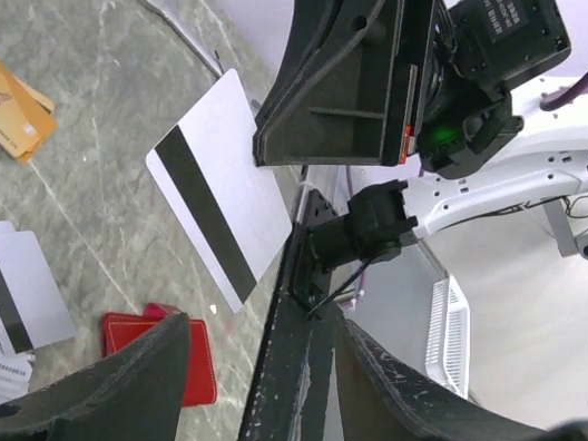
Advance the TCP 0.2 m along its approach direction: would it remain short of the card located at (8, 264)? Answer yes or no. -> no
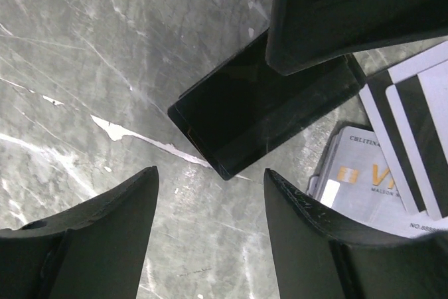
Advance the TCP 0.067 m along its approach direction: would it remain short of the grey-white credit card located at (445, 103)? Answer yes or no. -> no
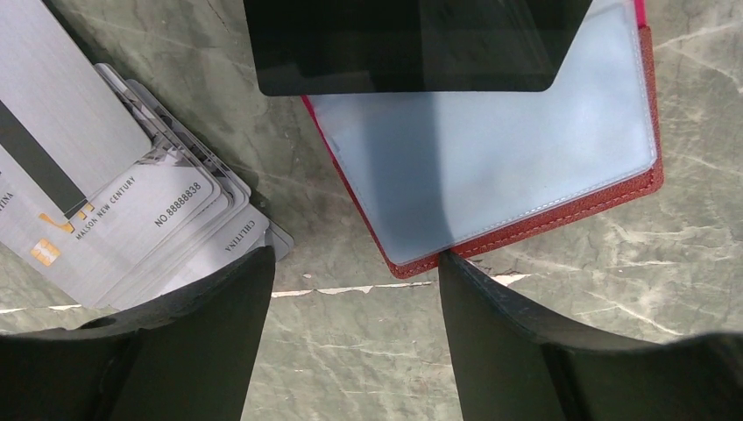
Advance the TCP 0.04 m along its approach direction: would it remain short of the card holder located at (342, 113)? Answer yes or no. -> no
